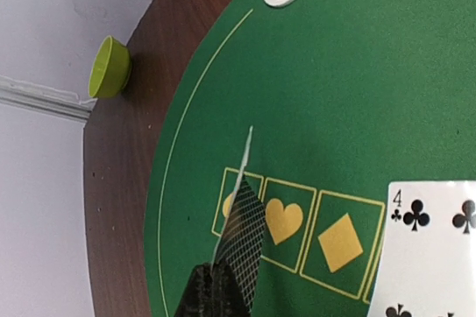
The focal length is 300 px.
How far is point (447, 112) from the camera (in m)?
0.113
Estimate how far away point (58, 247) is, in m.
0.487
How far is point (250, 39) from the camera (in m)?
0.248
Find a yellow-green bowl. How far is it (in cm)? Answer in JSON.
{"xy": [110, 71], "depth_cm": 44.3}
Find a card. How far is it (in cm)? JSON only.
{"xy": [428, 285], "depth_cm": 10.0}
